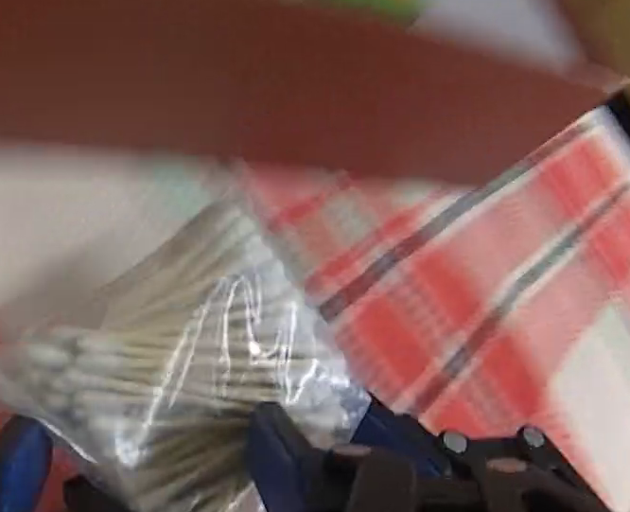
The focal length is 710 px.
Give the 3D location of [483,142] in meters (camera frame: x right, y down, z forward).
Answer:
(0.077, -0.050, 0.310)

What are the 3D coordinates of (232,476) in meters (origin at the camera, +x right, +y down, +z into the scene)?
(-0.016, 0.047, 0.146)

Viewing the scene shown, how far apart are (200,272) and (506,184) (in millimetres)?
262

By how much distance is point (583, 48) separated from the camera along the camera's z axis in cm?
31.1

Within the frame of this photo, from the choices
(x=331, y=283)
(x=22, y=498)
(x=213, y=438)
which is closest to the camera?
(x=22, y=498)

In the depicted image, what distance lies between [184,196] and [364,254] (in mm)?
81

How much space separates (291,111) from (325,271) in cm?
6.5

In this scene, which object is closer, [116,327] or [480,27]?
[116,327]

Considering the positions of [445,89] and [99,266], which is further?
[445,89]

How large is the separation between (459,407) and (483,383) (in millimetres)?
21

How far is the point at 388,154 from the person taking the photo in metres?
0.299

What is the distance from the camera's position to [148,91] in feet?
0.701

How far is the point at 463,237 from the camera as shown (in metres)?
0.337

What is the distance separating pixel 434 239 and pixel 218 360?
19.2cm

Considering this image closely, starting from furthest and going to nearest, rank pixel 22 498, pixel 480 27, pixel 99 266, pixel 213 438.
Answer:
pixel 480 27 → pixel 99 266 → pixel 213 438 → pixel 22 498

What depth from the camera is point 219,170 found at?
27.1 cm

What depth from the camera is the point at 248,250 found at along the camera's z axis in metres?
0.167

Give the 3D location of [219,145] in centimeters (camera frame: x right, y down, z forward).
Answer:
(-3.4, -4.1, 25.7)

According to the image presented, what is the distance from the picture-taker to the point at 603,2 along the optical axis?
1.140 m

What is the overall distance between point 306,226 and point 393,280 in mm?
44

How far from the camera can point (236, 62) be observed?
0.209m

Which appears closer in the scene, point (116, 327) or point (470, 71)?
point (116, 327)

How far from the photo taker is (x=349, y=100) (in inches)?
9.71
